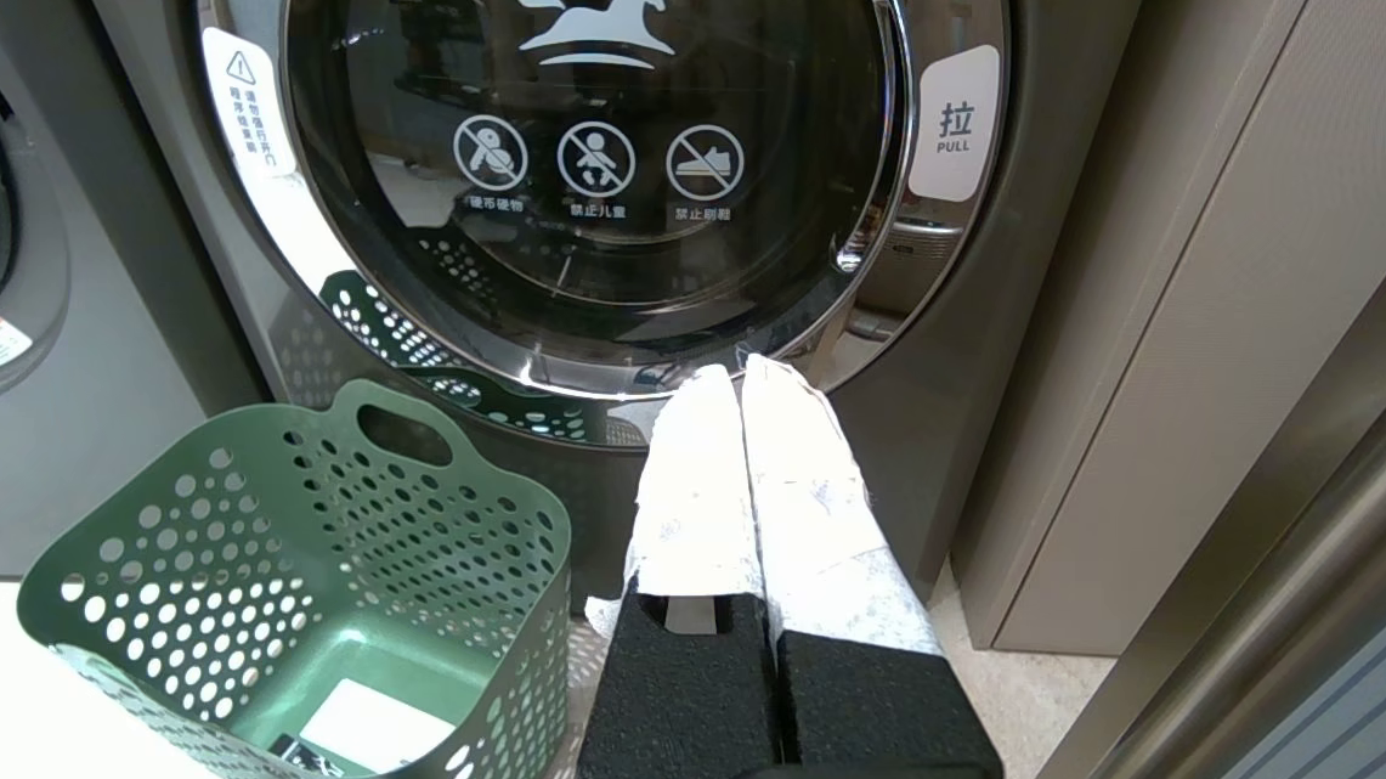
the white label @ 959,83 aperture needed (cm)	4.9
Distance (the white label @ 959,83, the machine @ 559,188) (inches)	10.7
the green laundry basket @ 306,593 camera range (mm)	863
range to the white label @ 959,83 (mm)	486
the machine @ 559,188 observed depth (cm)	56.1
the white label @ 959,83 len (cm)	9.2
